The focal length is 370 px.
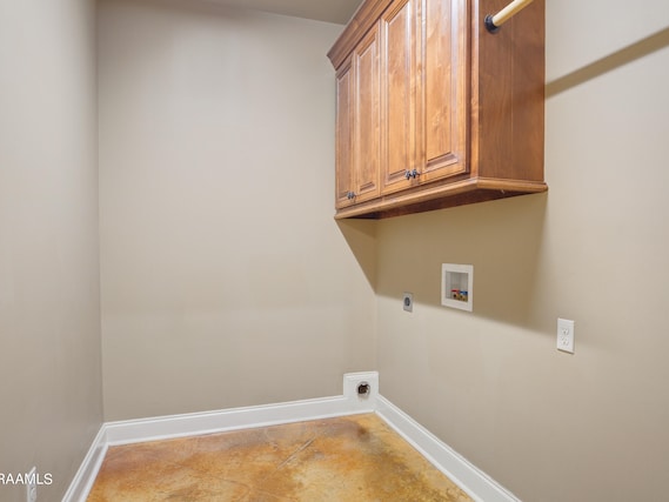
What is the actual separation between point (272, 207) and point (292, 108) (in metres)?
0.72

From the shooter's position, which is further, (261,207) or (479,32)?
(261,207)

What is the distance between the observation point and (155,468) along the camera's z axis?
6.65ft

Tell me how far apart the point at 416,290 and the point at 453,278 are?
348 mm

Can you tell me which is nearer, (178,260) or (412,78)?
(412,78)

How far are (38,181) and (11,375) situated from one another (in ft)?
2.28

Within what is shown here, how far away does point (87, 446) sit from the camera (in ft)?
6.27

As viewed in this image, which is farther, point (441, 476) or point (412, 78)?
point (441, 476)

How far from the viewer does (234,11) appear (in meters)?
2.46

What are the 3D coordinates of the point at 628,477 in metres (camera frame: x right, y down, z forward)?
(0.93, 0.72, 1.20)

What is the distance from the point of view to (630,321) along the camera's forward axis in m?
1.20

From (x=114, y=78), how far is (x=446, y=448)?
9.55 ft

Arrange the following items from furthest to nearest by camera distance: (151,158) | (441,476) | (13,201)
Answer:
1. (151,158)
2. (441,476)
3. (13,201)

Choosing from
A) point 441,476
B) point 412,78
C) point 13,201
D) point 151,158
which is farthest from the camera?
point 151,158

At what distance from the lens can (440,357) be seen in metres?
2.10

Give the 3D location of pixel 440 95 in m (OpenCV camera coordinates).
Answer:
(0.42, -0.62, 1.48)

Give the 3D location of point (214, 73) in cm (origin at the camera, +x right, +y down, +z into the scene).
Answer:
(-80, -118, 244)

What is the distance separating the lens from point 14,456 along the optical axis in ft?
3.76

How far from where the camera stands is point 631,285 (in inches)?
47.0

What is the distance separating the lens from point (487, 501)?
5.66 ft

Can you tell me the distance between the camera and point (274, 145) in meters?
2.59

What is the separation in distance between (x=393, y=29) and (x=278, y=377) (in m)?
2.24

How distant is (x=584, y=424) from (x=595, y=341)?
1.00 feet
